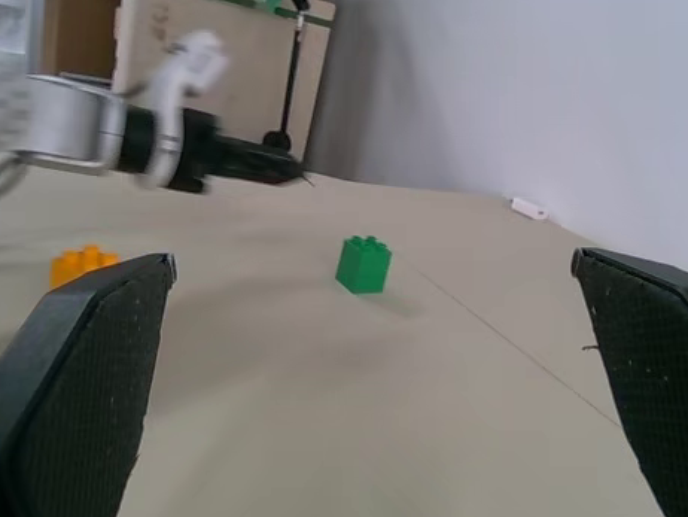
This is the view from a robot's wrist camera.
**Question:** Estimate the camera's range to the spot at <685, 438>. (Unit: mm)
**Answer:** About 73 mm.

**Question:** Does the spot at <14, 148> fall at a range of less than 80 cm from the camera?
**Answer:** Yes.

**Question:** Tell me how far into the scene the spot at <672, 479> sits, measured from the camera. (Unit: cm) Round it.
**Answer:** About 8 cm.

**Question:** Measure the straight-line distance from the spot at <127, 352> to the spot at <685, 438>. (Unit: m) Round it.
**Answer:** About 0.07 m.

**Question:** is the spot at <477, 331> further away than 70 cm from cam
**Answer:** No.

